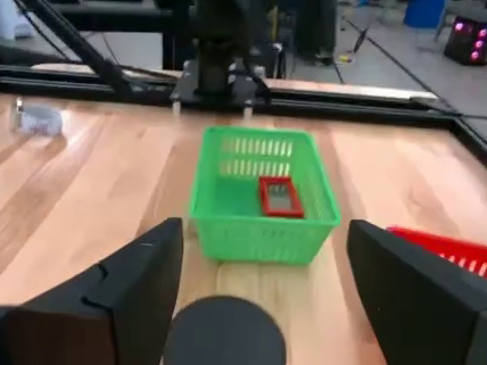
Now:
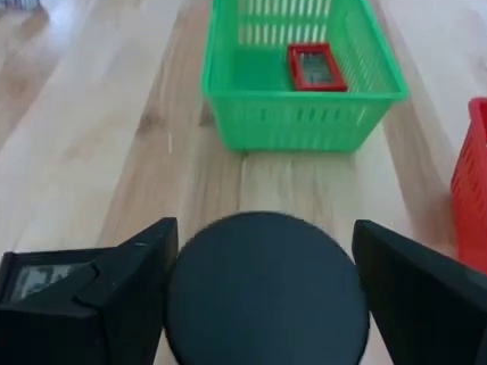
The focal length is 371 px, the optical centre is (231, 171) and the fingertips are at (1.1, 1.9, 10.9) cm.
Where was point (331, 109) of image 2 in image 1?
[287, 231]
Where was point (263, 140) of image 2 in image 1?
[236, 253]
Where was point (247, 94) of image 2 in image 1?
[224, 217]
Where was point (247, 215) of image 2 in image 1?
[222, 298]
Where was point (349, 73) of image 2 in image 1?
[305, 202]
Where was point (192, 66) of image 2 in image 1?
[182, 189]
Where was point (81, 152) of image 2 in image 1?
[84, 257]
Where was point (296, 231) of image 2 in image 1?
[259, 316]
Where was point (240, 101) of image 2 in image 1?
[218, 222]
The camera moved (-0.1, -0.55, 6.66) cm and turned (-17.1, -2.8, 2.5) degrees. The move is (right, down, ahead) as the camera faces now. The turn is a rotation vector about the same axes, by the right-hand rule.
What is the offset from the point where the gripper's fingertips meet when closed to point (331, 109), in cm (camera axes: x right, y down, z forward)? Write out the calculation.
Same point in image 1: (287, 231)
Lens distortion: small
Without the rotation = (287, 231) rotated by (17.1, 2.8, -2.5) degrees = (306, 117)
Shift in x = 306 − 331 = -25 px
Pixels from centre = 306 − 231 = 75 px
Depth = (focal length × move right − pixels from centre × move ahead) / shift = (371 × (-0.1) − 75 × 6.66) / (-25) = (-37.1 − 499.5) / (-25) = -536.6 / (-25) = 21.5 cm
Right of the camera = (x − centre x) × depth / focal length = (331 − 231) × 21.5 / 371 = 5.8 cm
Down from the camera = (y − centre y) × depth / focal length = (109 − 171) × 21.5 / 371 = -3.6 cm
From the fingertips = (right, down, depth) − fingertips = (5.8, -3.6, 21.5) − (1.1, 1.9, 10.9) = (4.7, -5.5, 10.6) cm
Between the fingers? no
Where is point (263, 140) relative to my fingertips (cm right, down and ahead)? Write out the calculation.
Same point in image 1: (236, 253)
Lens distortion: small
Without the rotation = (236, 253) rotated by (17.1, 2.8, -2.5) degrees = (255, 140)
Shift in x = 255 − 263 = -8 px, too small to triangulate
Depth ≈ 23.8 cm
Right of the camera = (x − centre x) × depth / focal length = (263 − 231) × 23.8 / 371 = 2.1 cm
Down from the camera = (y − centre y) × depth / focal length = (140 − 171) × 23.8 / 371 = -2.0 cm
From the fingertips = (right, down, depth) − fingertips = (2.1, -2.0, 23.8) − (1.1, 1.9, 10.9) = (1.0, -3.9, 12.9) cm
Between the fingers? no
